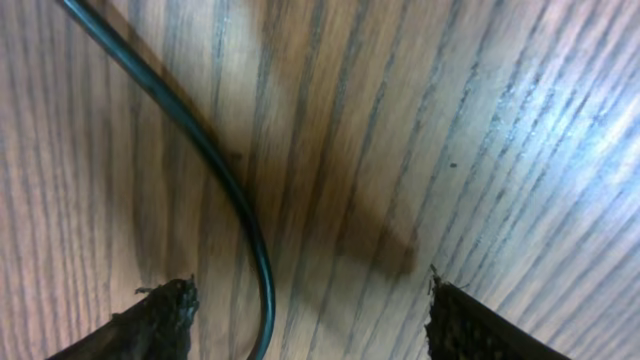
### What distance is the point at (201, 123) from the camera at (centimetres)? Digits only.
8.6

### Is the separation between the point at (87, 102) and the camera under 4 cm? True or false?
false

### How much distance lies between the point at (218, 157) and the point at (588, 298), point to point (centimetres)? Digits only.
13.1

